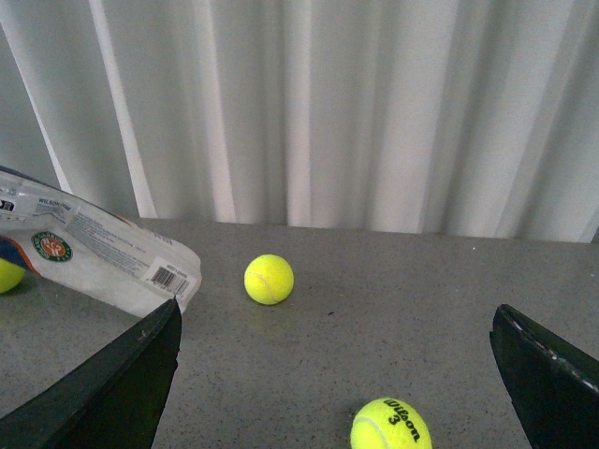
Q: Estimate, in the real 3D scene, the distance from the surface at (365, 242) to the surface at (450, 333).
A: About 0.233 m.
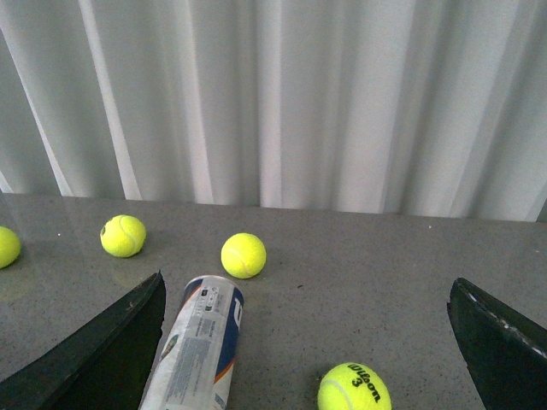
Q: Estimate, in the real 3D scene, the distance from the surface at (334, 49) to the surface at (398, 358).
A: About 0.483 m.
